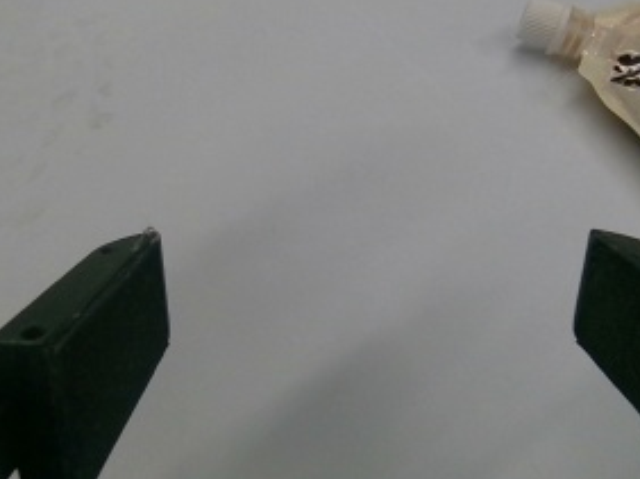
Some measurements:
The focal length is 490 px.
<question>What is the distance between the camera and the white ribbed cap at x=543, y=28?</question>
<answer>20.4 centimetres</answer>
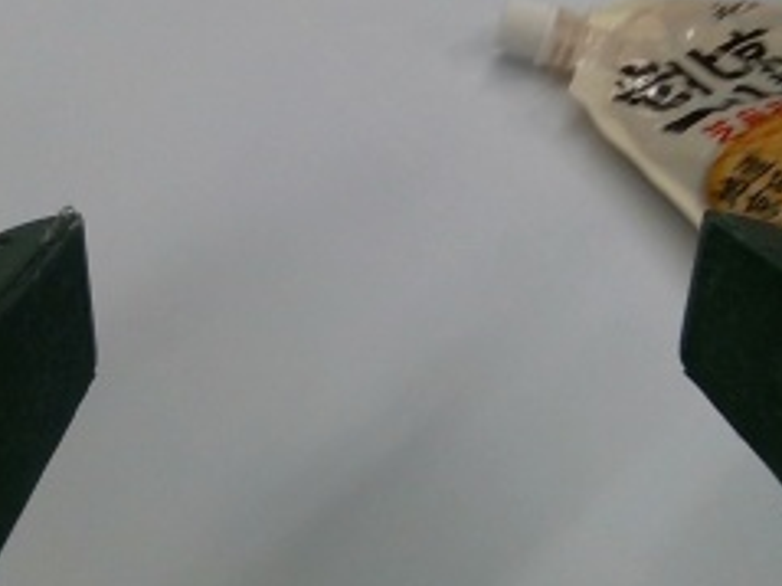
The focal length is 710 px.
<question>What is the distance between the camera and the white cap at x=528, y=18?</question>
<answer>23.2 centimetres</answer>
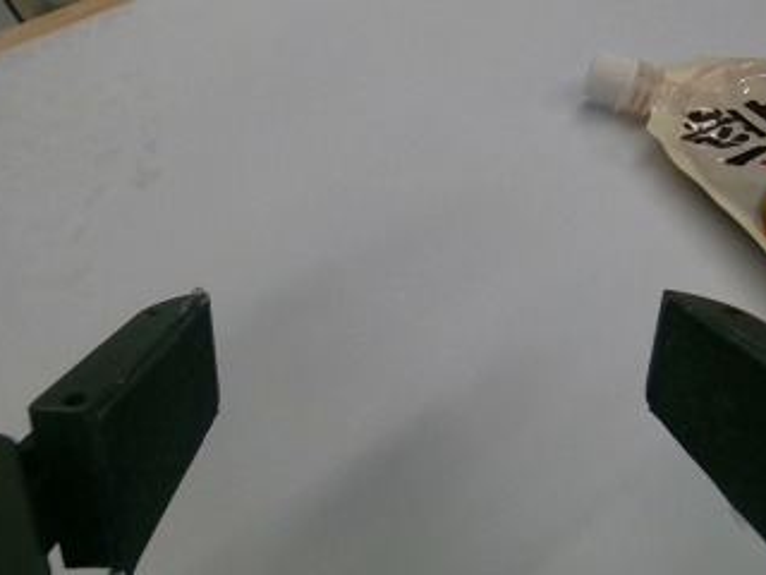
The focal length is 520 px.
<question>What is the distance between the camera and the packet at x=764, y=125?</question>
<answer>19.1 centimetres</answer>
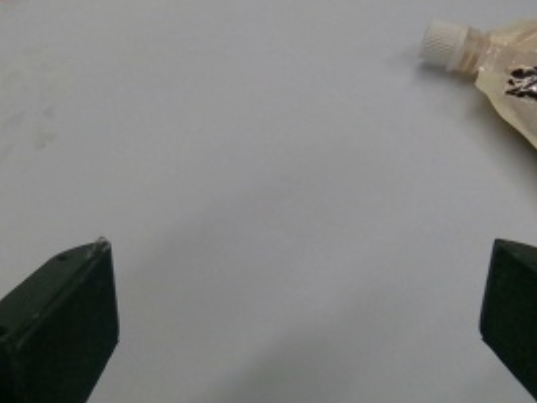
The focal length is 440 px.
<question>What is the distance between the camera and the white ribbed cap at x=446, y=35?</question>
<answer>19.9 centimetres</answer>
